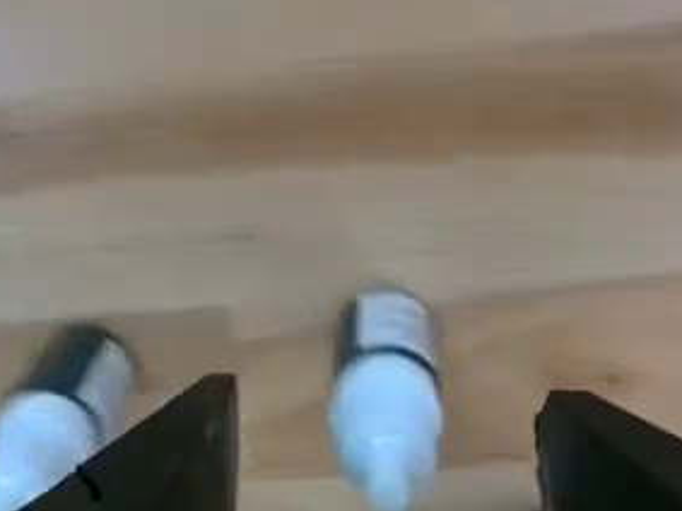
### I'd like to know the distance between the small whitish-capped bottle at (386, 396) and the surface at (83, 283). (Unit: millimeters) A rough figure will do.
67

